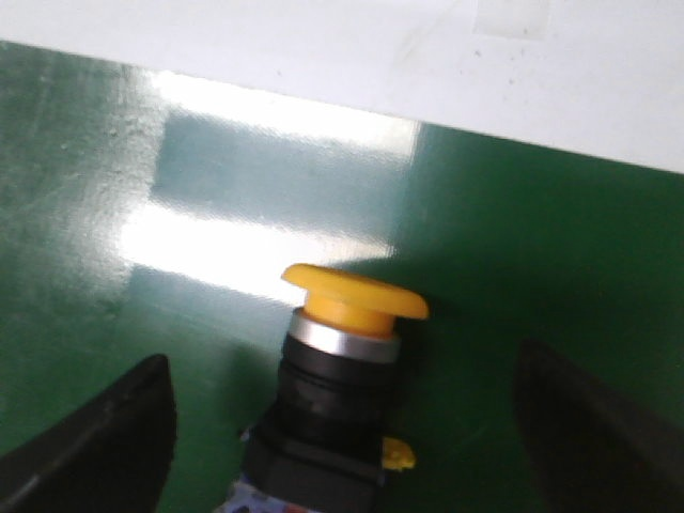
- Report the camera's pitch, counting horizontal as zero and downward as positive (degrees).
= 84
